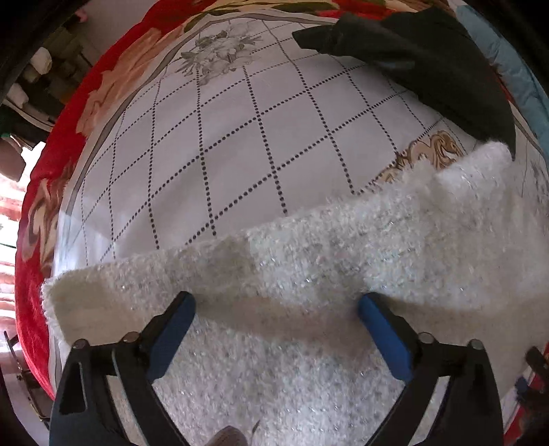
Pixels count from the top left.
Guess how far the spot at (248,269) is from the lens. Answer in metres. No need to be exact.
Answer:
0.13 m
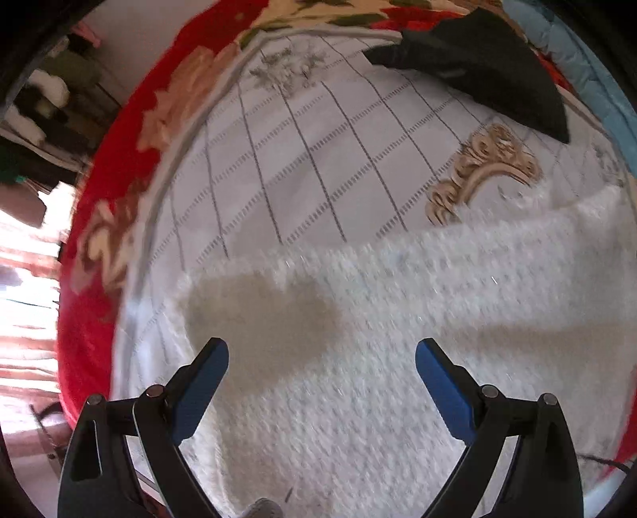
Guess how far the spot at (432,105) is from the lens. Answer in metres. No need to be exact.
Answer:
0.23 m
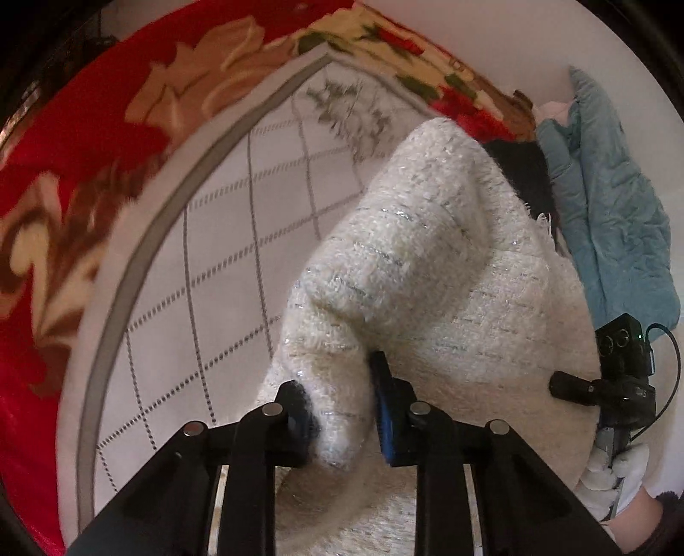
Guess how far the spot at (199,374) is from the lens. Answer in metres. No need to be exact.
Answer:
0.17 m
